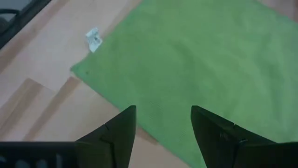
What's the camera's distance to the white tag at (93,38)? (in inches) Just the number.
8

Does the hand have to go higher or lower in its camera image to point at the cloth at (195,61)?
up

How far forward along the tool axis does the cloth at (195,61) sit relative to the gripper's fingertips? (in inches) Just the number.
5

